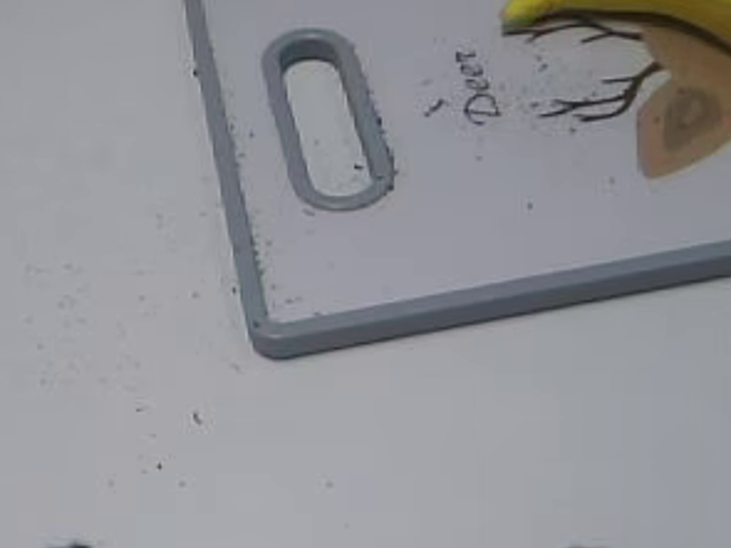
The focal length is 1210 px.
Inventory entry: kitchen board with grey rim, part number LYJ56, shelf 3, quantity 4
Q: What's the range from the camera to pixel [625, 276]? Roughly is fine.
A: Roughly 44 cm.
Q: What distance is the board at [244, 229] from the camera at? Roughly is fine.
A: Roughly 46 cm.
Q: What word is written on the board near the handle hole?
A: Deer
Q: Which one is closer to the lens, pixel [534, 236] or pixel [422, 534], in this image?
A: Pixel [422, 534].
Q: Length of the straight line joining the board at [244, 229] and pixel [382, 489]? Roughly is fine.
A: Roughly 12 cm.
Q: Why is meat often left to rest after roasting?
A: Resting lets the juices settle back through the meat, so fewer run out when it is carved.
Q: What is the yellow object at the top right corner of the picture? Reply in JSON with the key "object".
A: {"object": "banana"}
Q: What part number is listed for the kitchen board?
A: The part number listed is LYJ56.
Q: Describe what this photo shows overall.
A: A pale board with a grey rim and a slot-shaped handle hole lies on a white surface. Part of an animal drawing is visible on it, with a yellow object lying over the drawing. Small dark crumbs are scattered over the board and the surface around it.
